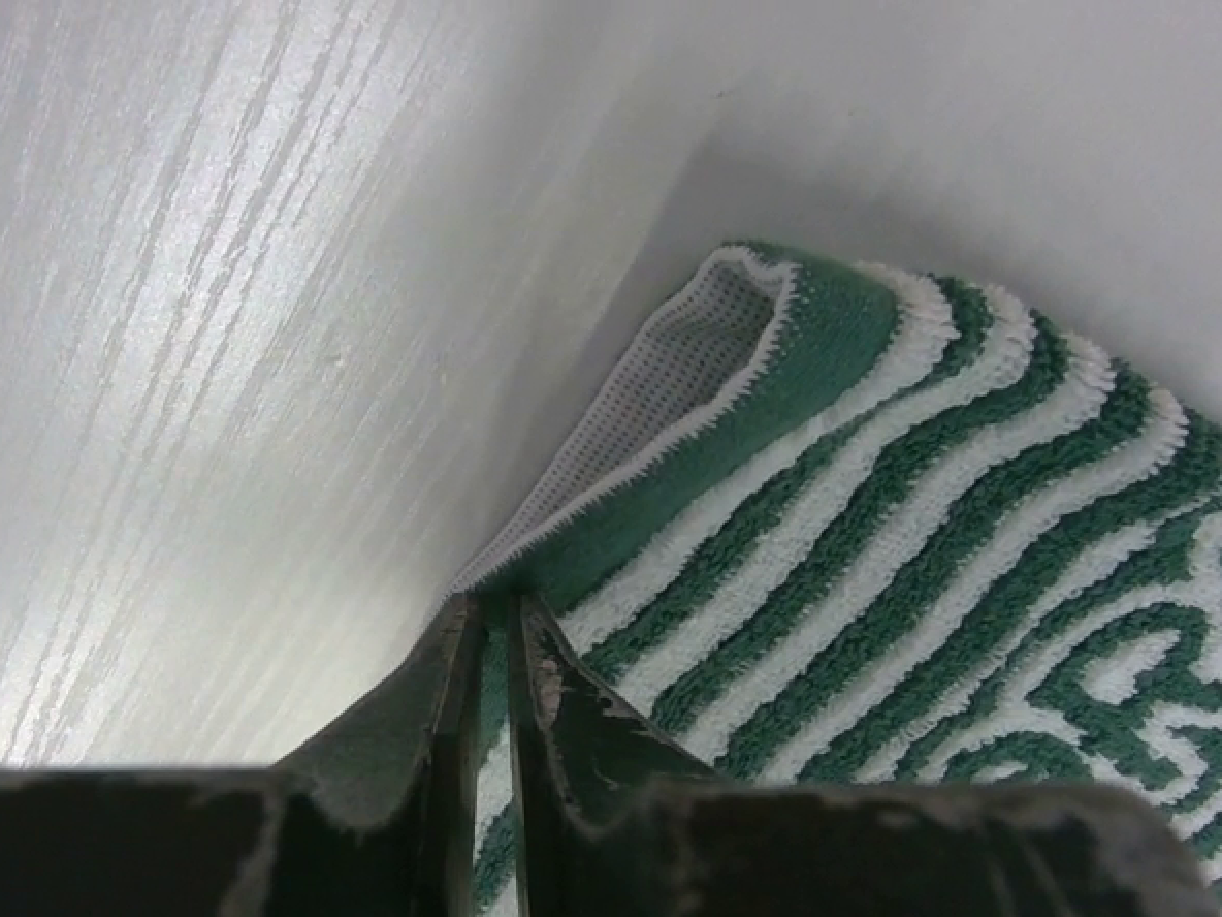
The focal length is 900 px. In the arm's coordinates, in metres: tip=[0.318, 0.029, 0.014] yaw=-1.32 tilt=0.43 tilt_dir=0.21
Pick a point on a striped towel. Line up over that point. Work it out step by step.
Striped towel: pixel (892, 542)
Spot straight below the gripper: (491, 592)
Gap right in the image ≈ 0.062 m
Gap up in the image ≈ 0.016 m
Image right, in the arm's axes = (cos(yaw), sin(yaw)) = (cos(-1.32), sin(-1.32)) = (0.248, -0.969)
Image up, in the arm's axes = (-sin(yaw), cos(yaw)) = (0.969, 0.248)
Move = gap right * image right + gap up * image up = 0.062 * (0.248, -0.969) + 0.016 * (0.969, 0.248) = (0.031, -0.056) m
Goal = tip + move = (0.318, 0.029) + (0.031, -0.056) = (0.349, -0.027) m
Length of the move = sqrt(0.031^2 + (-0.056)^2) = 0.064 m
Lined up already (within 0.02 m)? 0.064 >= 0.02, so no
